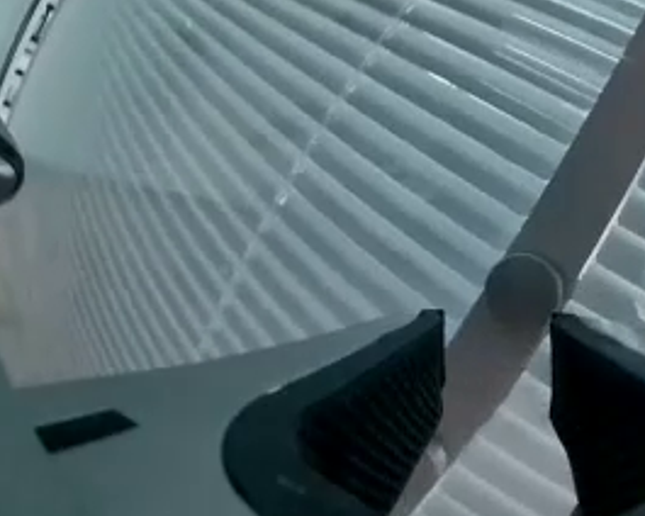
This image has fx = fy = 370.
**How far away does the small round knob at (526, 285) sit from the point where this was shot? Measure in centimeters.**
14.5 cm

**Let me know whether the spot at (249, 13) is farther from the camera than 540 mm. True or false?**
false

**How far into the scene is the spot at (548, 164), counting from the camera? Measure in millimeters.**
148 mm

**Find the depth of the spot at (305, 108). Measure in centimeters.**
25.0 cm

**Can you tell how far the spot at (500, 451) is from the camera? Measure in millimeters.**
161 mm

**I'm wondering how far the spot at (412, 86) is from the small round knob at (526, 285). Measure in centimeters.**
13.0 cm

